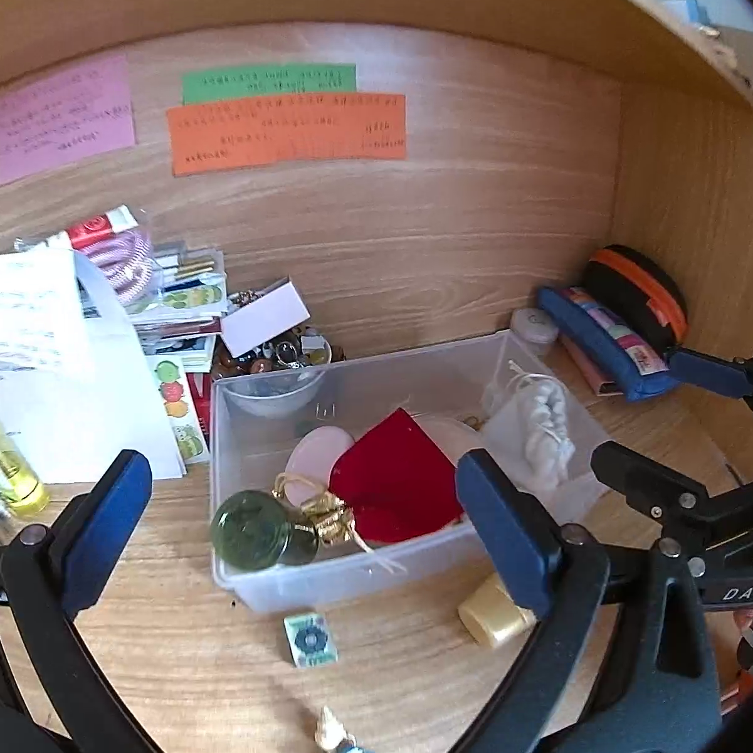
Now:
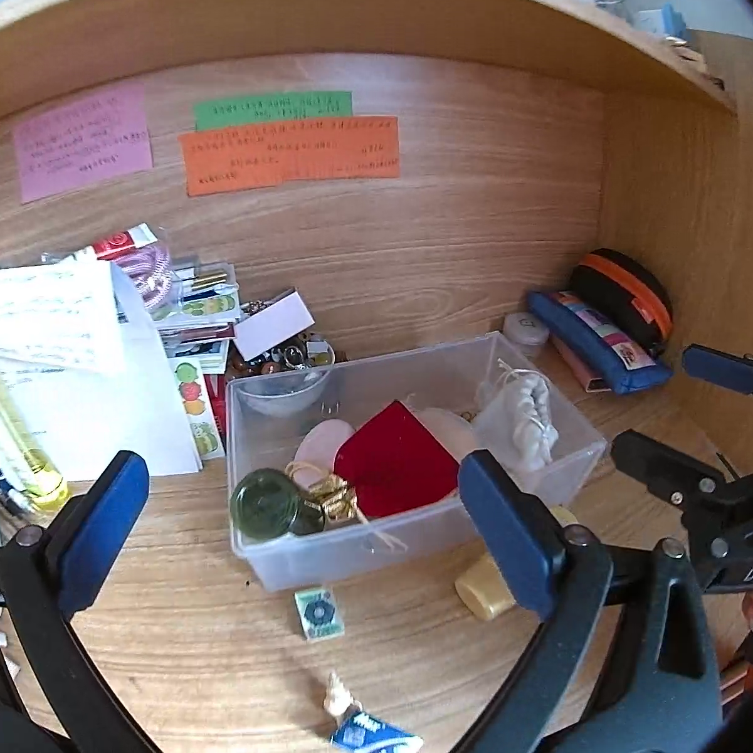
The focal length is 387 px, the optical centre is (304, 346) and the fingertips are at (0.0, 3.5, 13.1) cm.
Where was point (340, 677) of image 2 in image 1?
[333, 710]
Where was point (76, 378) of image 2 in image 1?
[50, 377]
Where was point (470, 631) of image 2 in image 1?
[473, 658]
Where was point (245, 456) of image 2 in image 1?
[232, 463]
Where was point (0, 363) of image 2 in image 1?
out of view
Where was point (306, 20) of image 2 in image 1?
out of view
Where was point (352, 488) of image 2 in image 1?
[350, 509]
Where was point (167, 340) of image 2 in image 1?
[145, 335]
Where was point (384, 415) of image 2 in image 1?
[387, 425]
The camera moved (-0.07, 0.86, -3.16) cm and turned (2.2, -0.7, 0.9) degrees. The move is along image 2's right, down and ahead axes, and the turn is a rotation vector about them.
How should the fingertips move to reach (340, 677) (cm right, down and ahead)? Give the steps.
In image 1: (333, 710)
Lens distortion: too large to triangulate
Estimated depth ≈ 16.8 cm
Right of the camera ≈ 2.2 cm
Down from the camera ≈ 19.9 cm
Offset = (right, down, depth) - fingertips = (2.2, 19.9, 16.8) - (0.0, 3.5, 13.1) = (2.2, 16.4, 3.7) cm
Between the fingers? no
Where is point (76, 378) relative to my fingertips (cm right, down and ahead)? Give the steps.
In image 1: (50, 377)
Lens distortion: too large to triangulate
Estimated depth ≈ 26.7 cm
Right of the camera ≈ -18.0 cm
Down from the camera ≈ 2.5 cm
Offset = (right, down, depth) - fingertips = (-18.0, 2.5, 26.7) - (0.0, 3.5, 13.1) = (-18.0, -1.0, 13.6) cm
Between the fingers? no
